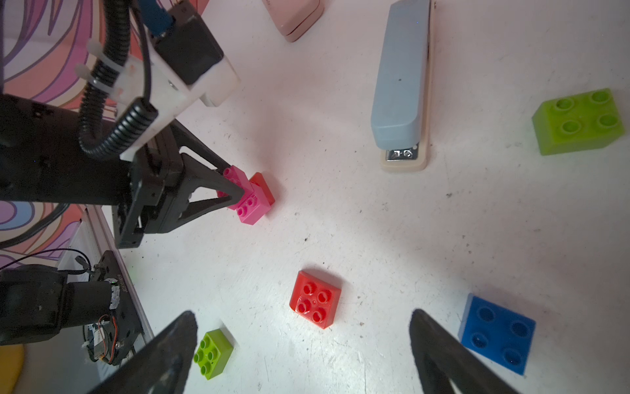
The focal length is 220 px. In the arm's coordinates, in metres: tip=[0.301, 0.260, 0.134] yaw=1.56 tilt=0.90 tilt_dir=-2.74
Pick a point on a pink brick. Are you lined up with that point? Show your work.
Pink brick: pixel (254, 207)
Going straight down, the gripper lands at: (369, 301)
Gap right in the image ≈ -0.114 m
Gap up in the image ≈ 0.090 m
Image right, in the arm's axes = (cos(yaw), sin(yaw)) = (cos(1.56), sin(1.56)) = (0.011, 1.000)
Image up, in the arm's axes = (-sin(yaw), cos(yaw)) = (-1.000, 0.011)
Move = gap right · image right + gap up · image up = -0.114 · (0.011, 1.000) + 0.090 · (-1.000, 0.011) = (-0.091, -0.113) m
Goal = tip + move = (0.301, 0.260) + (-0.091, -0.113) = (0.210, 0.147) m
Length of the move = √((-0.091)² + (-0.113)²) = 0.145 m
Lined up (within 0.02 m)? 0.145 ≥ 0.02, so no
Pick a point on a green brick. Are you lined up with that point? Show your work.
Green brick: pixel (215, 349)
Going straight down, the gripper lands at: (369, 301)
Gap right in the image ≈ -0.171 m
Gap up in the image ≈ -0.052 m
Image right, in the arm's axes = (cos(yaw), sin(yaw)) = (cos(1.56), sin(1.56)) = (0.011, 1.000)
Image up, in the arm's axes = (-sin(yaw), cos(yaw)) = (-1.000, 0.011)
Move = gap right · image right + gap up · image up = -0.171 · (0.011, 1.000) + (-0.052) · (-1.000, 0.011) = (0.050, -0.172) m
Goal = tip + move = (0.301, 0.260) + (0.050, -0.172) = (0.351, 0.088) m
Length of the move = √(0.050² + (-0.172)²) = 0.179 m
Lined up (within 0.02 m)? 0.179 ≥ 0.02, so no
